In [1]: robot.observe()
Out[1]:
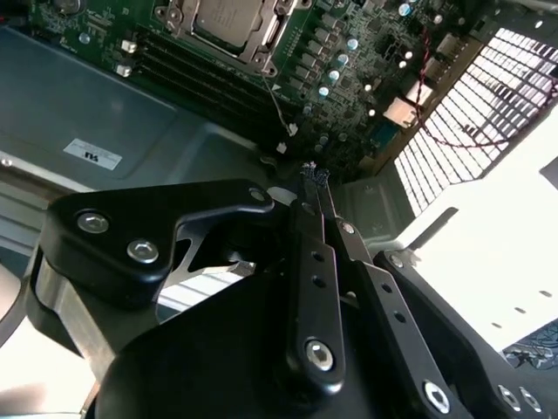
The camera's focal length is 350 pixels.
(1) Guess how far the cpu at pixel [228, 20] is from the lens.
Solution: 25 cm
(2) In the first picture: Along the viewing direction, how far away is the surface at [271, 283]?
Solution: 9 cm
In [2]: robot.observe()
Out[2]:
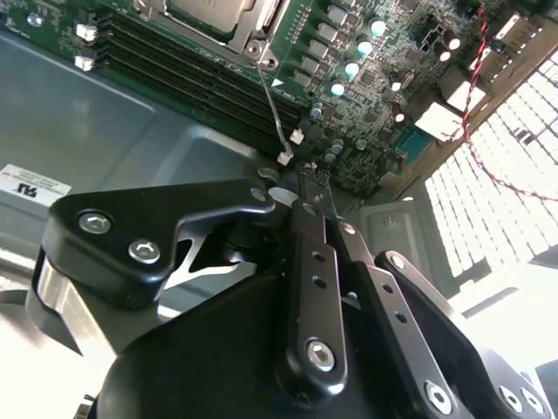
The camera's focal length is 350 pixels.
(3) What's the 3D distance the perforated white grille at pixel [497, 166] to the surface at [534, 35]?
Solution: 7 cm
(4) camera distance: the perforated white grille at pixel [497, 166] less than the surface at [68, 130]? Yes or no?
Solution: yes
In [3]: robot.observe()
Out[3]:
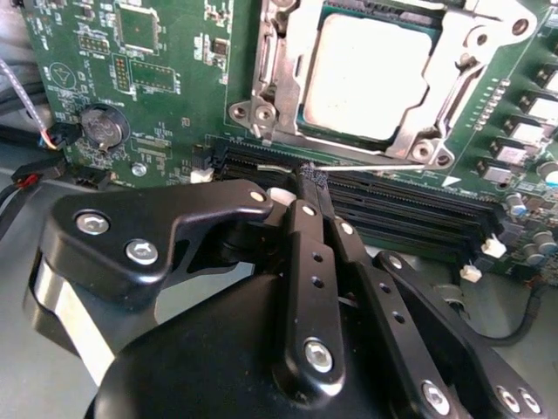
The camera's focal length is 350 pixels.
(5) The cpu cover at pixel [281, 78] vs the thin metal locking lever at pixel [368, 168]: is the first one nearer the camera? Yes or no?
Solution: yes
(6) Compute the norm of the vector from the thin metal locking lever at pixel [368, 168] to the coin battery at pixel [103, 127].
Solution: 13 cm
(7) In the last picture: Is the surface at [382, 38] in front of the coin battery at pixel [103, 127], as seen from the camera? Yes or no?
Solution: yes
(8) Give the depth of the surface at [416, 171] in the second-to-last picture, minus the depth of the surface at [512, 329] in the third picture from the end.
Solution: -26 cm
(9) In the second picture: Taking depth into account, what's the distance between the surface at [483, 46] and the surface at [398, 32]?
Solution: 5 cm
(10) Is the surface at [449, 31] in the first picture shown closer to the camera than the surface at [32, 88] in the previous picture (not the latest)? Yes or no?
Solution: no
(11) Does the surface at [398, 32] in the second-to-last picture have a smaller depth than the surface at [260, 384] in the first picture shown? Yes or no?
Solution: no
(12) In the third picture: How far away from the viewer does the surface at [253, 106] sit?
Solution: 15 cm
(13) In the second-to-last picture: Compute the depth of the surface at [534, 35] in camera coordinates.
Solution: 17 cm
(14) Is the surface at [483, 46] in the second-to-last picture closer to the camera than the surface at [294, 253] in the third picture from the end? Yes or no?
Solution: no
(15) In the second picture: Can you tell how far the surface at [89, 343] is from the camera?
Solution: 7 cm
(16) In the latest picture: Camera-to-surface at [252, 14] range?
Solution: 13 cm
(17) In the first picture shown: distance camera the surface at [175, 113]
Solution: 30 cm
